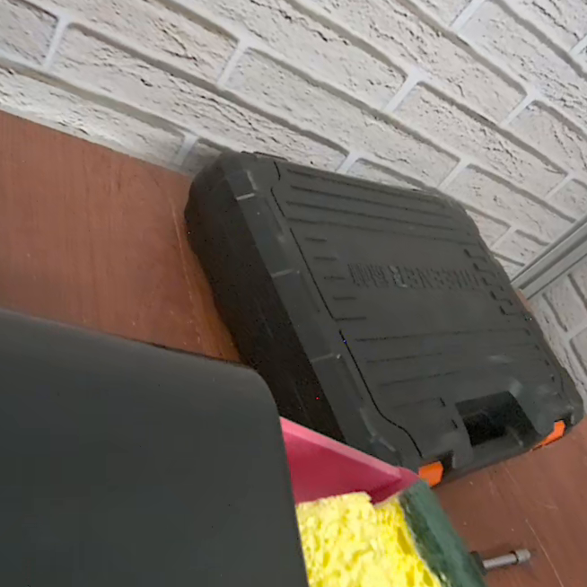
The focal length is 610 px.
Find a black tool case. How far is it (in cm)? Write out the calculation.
Position in the image: (383, 326)
Opposite edges: (275, 159), (471, 470)
Span in the image = √((471 − 275)² + (470 − 159)²) = 368 px
Physical span ≈ 27.1 cm
Depth = focal length × physical span ÷ span in the image = 610 × 27.1 ÷ 368 = 44.9 cm
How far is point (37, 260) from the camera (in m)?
0.403
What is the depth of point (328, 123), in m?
0.588
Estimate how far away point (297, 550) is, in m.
0.173
